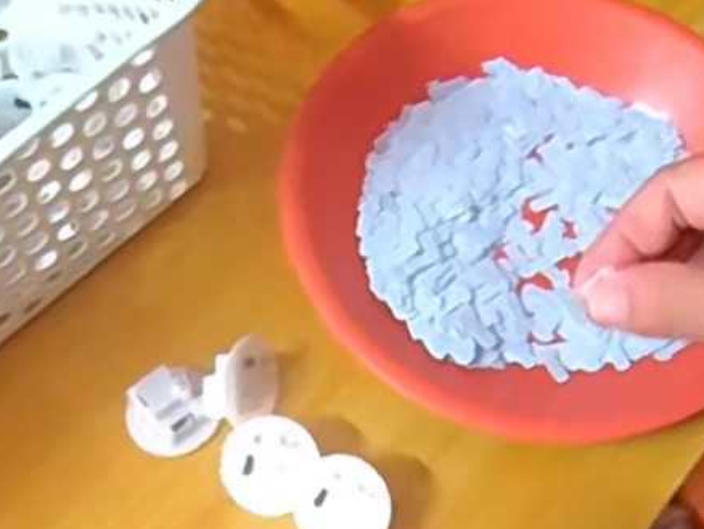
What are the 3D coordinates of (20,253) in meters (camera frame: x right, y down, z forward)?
(-0.108, -0.004, 0.352)

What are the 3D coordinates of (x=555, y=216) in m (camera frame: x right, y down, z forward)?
(0.081, -0.019, 0.418)

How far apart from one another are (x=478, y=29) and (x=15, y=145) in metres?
0.206

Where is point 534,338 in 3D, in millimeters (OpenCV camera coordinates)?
(68, 28, 393)

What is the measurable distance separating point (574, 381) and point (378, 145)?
0.123 meters

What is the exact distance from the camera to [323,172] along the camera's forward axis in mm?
409

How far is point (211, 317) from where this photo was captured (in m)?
0.399

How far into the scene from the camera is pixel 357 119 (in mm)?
425

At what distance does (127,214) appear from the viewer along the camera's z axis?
1.293 feet

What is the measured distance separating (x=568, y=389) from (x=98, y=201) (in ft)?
0.590

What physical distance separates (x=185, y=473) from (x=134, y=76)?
0.455 feet

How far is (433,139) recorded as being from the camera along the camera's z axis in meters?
0.429

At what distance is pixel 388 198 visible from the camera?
1.359 ft

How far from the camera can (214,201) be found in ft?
1.371

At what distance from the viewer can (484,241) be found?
41.0 cm

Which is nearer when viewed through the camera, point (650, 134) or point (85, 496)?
point (85, 496)

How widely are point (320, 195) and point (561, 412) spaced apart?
0.397 feet

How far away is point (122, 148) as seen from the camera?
359 mm

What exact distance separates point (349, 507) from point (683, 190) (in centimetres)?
14.8

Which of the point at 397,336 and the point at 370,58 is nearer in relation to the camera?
the point at 397,336

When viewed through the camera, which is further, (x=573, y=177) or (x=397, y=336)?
(x=573, y=177)
